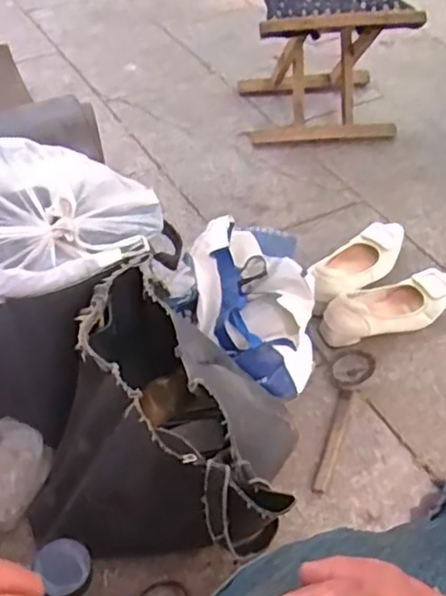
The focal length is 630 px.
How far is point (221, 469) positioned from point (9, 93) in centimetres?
102.7

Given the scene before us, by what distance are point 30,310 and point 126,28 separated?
1063mm

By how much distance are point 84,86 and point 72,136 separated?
1.240 ft

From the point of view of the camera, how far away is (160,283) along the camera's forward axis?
700 millimetres

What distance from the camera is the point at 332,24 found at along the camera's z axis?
3.700 ft

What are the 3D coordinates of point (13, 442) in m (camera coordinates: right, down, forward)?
(-0.243, 0.166, 0.707)

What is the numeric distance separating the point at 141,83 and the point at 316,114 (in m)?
0.385

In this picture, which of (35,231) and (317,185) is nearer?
(35,231)

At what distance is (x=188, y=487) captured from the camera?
22.22 inches

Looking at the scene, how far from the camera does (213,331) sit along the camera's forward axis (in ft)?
2.519

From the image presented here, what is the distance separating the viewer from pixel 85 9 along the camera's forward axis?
1574mm

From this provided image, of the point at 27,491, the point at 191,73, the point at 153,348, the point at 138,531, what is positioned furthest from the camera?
the point at 191,73

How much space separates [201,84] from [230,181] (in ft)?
1.089

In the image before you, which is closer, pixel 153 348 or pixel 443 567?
pixel 443 567

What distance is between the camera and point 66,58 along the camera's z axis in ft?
4.667

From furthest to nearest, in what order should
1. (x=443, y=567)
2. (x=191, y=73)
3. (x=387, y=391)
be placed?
(x=191, y=73), (x=387, y=391), (x=443, y=567)

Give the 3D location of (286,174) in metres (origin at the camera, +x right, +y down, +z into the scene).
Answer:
(0.116, -0.225, 1.192)

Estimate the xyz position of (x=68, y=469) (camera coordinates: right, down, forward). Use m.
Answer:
(-0.164, 0.182, 0.649)

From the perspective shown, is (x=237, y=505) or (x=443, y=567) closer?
(x=443, y=567)

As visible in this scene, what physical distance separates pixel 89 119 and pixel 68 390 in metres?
0.521

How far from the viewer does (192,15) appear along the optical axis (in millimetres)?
1604

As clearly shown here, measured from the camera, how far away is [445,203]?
1171 mm

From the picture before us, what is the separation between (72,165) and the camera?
75.1cm
